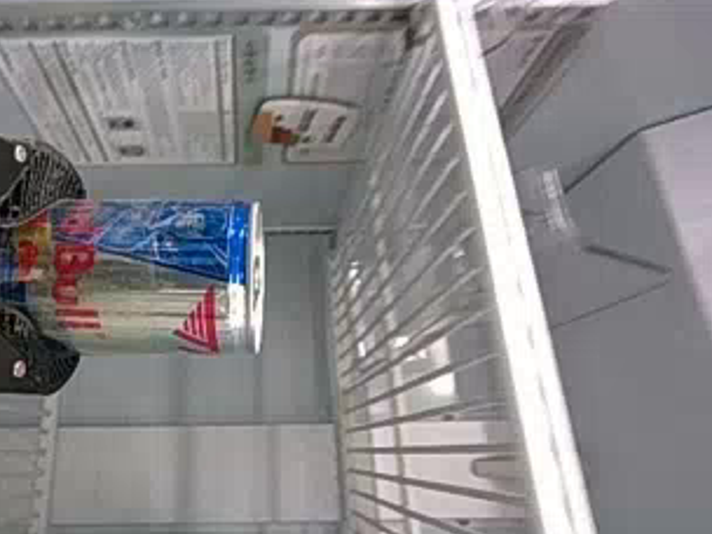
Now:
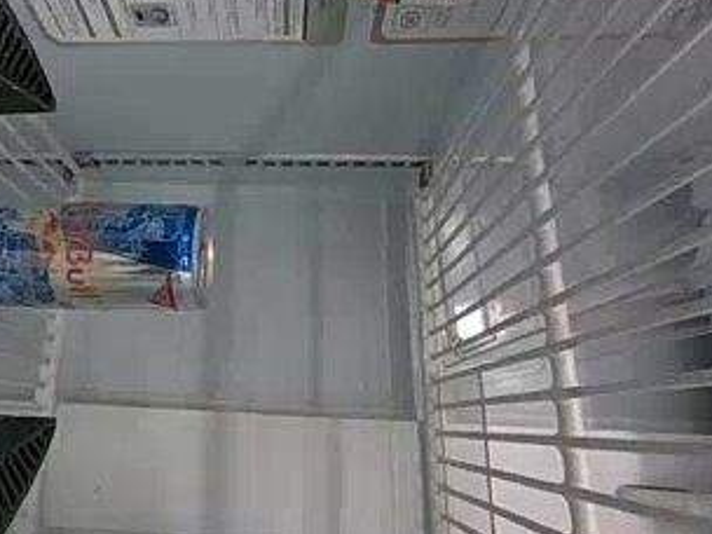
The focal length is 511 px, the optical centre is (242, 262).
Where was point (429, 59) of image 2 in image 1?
[321, 172]
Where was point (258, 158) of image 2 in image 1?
hidden
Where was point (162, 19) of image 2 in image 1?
[139, 153]
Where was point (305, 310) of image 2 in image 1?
hidden
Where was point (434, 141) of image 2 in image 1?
[335, 218]
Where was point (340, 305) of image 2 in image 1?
[275, 340]
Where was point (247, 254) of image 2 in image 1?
hidden
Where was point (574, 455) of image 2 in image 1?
[399, 427]
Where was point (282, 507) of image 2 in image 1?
[236, 495]
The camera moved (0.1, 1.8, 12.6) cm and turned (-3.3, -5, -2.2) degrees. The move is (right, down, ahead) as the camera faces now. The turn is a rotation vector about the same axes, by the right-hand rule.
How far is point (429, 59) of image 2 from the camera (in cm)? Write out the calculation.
Same point in image 1: (321, 172)
Lens distortion: small
With the camera's turn undone = (321, 172) rotated by (3.3, 5, 2.2) degrees = (373, 143)
Parallax in y = 143 - 59 = 84 px
Pixels from centre = 143 - 262 = -119 px
Depth = (focal length * move down - pixels from centre * move ahead) / parallax = (511 * 1.8 - (-119) * 12.6) / 84 = (919.8 - (-1499.4)) / 84 = 2419.2 / 84 = 28.8 cm
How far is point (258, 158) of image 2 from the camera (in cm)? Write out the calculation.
Same point in image 1: hidden, so can't triangulate
Estimated depth ≈ 39.7 cm
